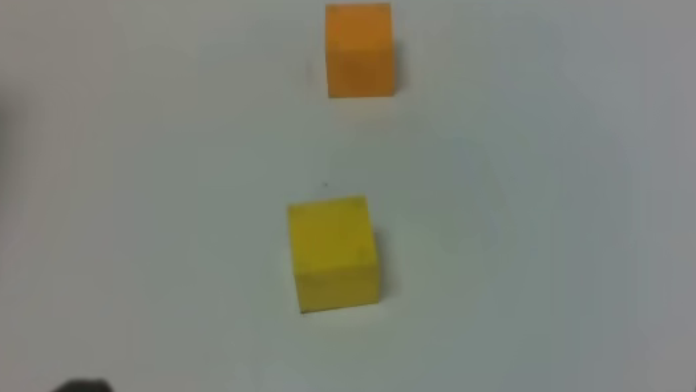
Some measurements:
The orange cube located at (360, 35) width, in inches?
approximately 1.5 inches
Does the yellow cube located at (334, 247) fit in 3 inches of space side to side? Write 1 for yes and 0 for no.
1
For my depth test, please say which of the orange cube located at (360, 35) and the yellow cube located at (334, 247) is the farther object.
the orange cube
